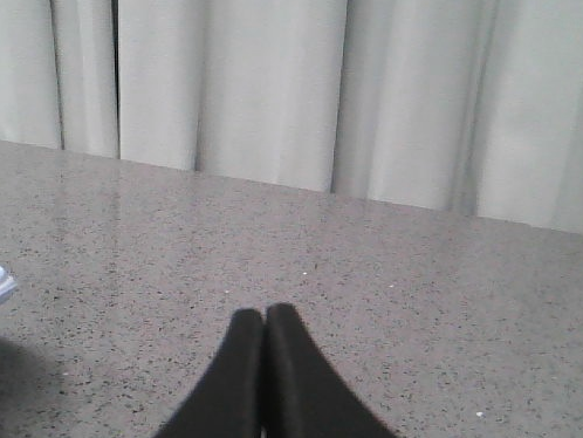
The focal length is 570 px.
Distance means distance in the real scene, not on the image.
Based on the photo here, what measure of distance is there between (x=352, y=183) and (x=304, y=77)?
14.1 centimetres

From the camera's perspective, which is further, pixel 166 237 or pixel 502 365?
pixel 166 237

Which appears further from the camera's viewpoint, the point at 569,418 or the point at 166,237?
the point at 166,237

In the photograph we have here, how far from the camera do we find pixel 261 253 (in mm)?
515

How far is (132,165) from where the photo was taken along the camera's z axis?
0.681 metres

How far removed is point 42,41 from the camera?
25.89 inches

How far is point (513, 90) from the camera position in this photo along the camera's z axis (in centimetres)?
62.3

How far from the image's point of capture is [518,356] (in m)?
0.419

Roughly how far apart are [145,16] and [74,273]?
0.317 metres

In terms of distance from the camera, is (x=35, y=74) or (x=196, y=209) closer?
(x=196, y=209)

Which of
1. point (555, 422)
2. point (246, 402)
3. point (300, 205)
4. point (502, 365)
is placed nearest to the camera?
point (246, 402)

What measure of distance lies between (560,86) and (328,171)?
0.848 feet

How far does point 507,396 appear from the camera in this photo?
37.8 cm

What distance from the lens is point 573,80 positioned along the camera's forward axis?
0.607 meters

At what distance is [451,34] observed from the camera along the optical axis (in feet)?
1.986

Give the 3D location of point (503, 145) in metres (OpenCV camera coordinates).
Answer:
(0.234, -0.081, 0.645)

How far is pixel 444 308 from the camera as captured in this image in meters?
0.467

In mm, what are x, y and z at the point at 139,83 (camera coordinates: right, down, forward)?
(-175, -156, 650)

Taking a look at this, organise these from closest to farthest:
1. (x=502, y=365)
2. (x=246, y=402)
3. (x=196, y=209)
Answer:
(x=246, y=402) < (x=502, y=365) < (x=196, y=209)

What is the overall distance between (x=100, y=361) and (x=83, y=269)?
11.7 centimetres

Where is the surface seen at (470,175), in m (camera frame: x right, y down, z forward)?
(0.206, -0.051, 0.675)

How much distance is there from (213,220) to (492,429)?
1.039 ft

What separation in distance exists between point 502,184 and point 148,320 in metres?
0.437
